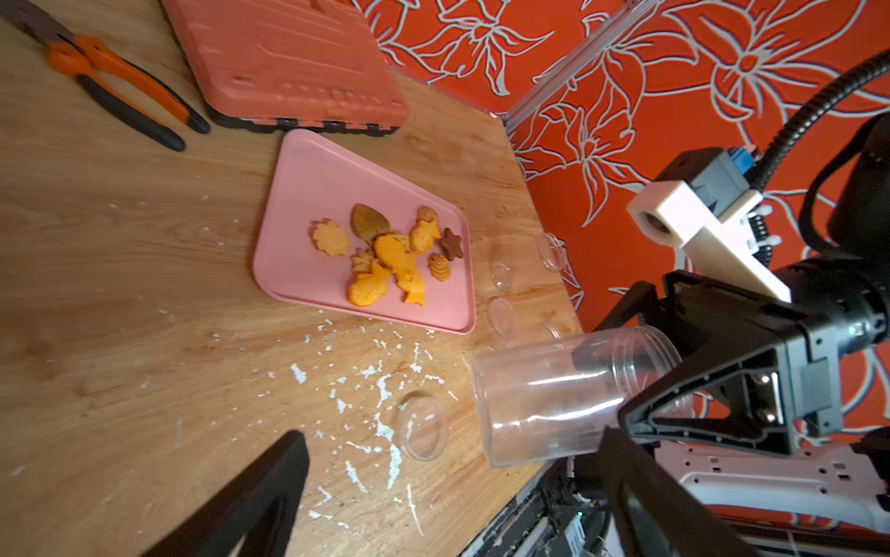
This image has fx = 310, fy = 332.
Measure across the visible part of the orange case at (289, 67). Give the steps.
Real span ≈ 26.2 cm
Opposite edges: (191, 67), (388, 67)
Span in pixels = 388 - 191 = 197 px
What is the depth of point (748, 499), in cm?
36.6
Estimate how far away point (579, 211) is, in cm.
80.8
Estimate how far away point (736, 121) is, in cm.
58.7
